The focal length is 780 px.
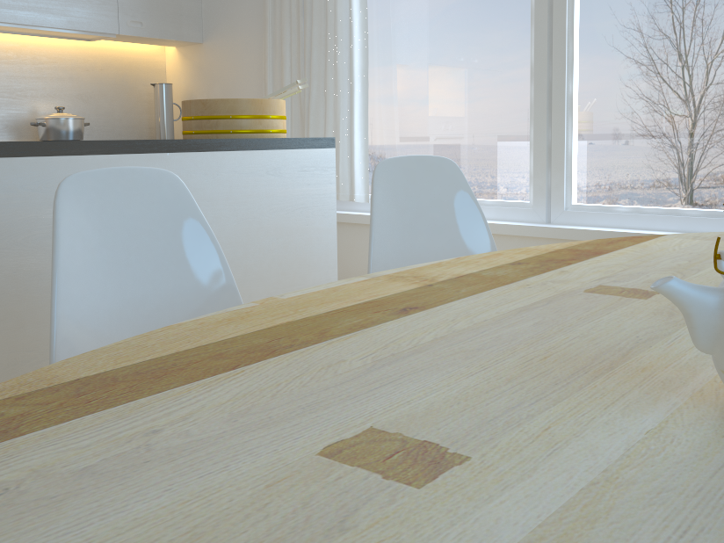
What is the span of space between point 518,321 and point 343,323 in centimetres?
21

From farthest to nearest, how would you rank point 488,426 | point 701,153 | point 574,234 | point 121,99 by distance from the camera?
point 121,99, point 574,234, point 701,153, point 488,426

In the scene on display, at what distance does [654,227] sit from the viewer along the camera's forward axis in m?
3.23

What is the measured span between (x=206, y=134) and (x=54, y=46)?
2339 millimetres

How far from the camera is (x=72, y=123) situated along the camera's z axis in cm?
428

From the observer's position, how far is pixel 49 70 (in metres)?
4.44

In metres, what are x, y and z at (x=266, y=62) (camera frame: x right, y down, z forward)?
(-0.54, -1.18, 4.34)

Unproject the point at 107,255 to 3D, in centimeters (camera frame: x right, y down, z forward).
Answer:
(-44, -3, 136)

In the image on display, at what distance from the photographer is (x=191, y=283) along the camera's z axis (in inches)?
57.8

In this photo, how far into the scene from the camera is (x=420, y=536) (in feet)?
1.44

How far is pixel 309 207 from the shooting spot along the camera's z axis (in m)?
2.78

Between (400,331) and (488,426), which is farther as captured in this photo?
(400,331)

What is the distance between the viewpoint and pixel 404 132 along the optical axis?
13.2ft

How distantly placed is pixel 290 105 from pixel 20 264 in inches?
98.7

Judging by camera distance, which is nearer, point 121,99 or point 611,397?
point 611,397

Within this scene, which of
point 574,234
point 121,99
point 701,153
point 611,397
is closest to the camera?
point 611,397

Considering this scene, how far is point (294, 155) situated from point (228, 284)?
126 cm

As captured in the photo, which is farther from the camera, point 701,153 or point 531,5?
point 531,5

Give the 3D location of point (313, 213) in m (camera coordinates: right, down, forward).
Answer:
(-0.18, -0.21, 2.80)

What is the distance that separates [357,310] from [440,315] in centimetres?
11

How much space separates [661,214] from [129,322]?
8.21 ft

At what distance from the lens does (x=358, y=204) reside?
13.9 feet

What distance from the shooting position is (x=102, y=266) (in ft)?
4.40
